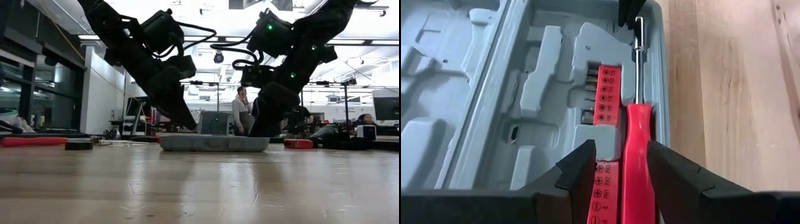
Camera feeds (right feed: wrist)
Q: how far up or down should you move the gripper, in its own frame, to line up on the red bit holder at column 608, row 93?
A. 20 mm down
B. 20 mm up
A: B
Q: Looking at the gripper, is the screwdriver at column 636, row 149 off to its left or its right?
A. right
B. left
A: A
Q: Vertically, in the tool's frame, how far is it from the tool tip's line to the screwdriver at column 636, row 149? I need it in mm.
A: 7 mm down
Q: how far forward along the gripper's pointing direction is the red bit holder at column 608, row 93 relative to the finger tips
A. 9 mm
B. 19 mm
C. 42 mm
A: C
